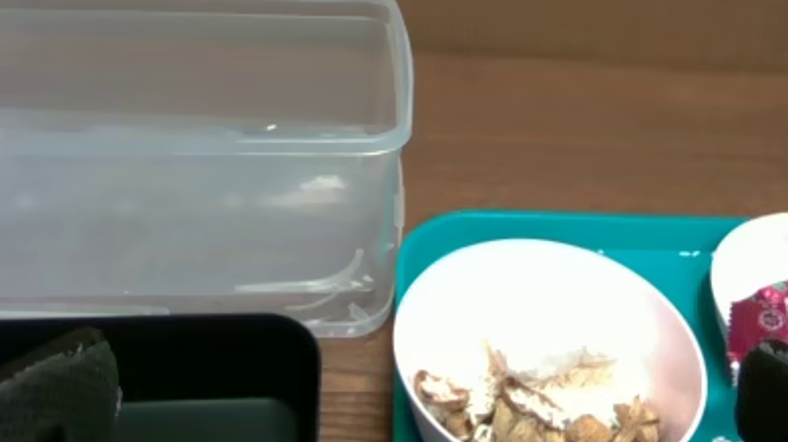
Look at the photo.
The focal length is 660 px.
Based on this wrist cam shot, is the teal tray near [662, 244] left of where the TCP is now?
No
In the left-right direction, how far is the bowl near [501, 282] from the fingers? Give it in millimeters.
33 millimeters to the right
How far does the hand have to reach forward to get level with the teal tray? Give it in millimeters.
244 millimeters
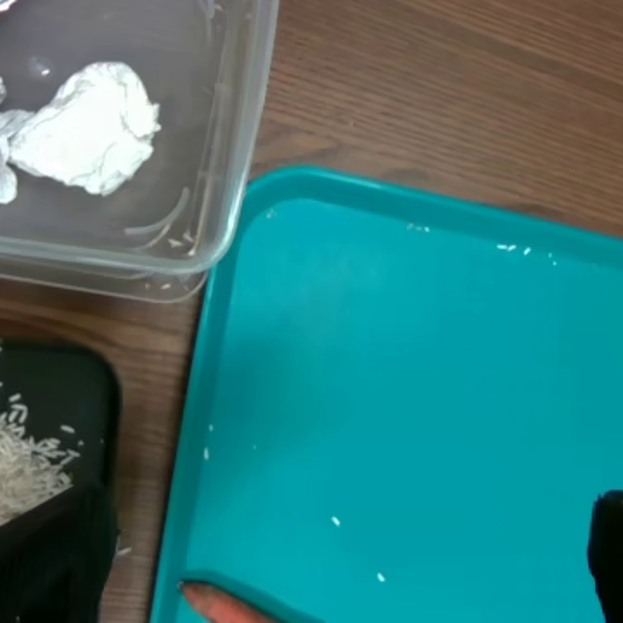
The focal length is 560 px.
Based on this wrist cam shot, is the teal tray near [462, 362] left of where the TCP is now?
No
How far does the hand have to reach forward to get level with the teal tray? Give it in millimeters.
220 millimeters
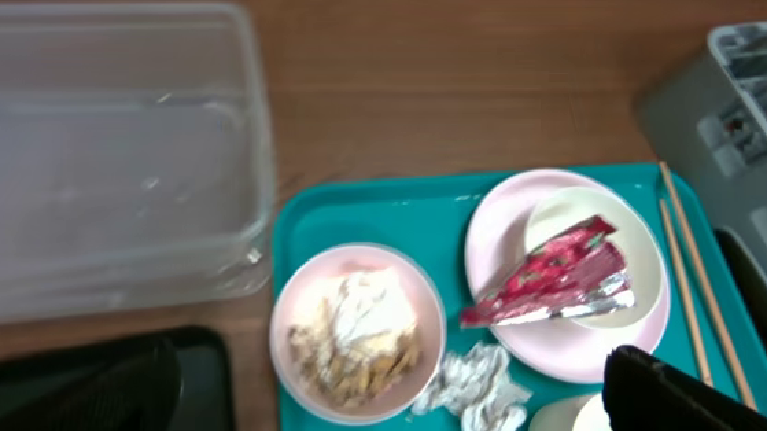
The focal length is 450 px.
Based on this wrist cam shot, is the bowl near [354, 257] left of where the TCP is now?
Yes
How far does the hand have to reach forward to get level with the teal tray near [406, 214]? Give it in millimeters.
284 millimeters
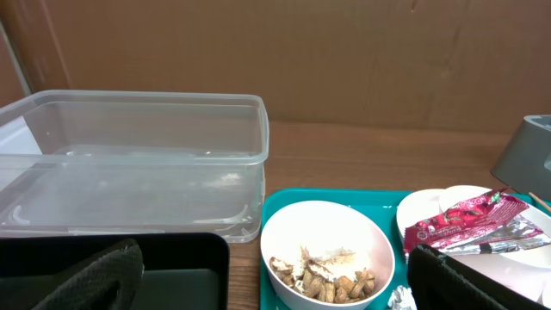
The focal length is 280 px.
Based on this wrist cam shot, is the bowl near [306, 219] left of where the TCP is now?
No
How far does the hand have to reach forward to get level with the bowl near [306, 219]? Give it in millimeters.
173 millimeters
